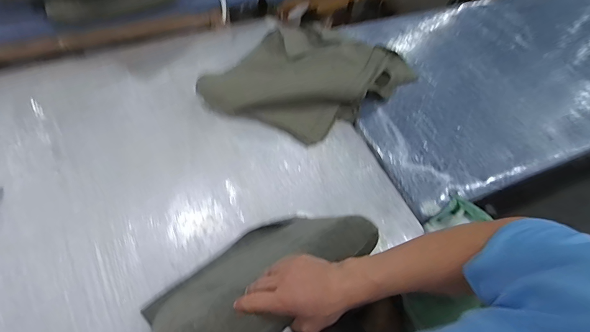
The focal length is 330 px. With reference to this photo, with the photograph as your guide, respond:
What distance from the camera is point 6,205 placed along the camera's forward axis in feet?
2.942

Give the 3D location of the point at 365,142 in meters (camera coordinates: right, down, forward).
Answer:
(0.238, -0.078, 1.095)

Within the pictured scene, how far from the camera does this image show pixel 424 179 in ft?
3.317

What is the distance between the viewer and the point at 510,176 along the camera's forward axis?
1.033 metres

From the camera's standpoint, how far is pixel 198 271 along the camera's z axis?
84.3 cm

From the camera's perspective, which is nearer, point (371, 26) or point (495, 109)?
point (495, 109)

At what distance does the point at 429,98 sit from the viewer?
1231 mm

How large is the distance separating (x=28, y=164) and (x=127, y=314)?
560 mm

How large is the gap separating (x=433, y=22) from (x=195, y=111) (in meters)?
1.166

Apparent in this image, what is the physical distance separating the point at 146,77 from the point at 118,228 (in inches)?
22.77

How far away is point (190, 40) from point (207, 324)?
1311 mm

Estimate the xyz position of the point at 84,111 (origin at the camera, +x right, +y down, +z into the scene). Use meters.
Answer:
(-0.695, -0.180, 1.075)

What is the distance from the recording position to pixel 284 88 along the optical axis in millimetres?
1138

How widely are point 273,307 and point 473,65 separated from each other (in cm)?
136.0

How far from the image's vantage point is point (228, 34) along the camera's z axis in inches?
55.17

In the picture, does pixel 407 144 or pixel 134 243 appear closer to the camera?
pixel 134 243

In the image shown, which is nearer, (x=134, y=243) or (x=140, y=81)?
(x=134, y=243)

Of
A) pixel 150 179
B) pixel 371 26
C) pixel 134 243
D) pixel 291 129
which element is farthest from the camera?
pixel 371 26

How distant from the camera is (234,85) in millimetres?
1131

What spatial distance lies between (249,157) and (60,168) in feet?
1.822

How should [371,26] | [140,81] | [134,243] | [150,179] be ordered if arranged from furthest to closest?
[371,26]
[140,81]
[150,179]
[134,243]

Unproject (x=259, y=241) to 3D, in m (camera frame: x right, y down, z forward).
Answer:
(-0.087, 0.187, 0.806)

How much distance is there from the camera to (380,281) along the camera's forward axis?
1.408ft
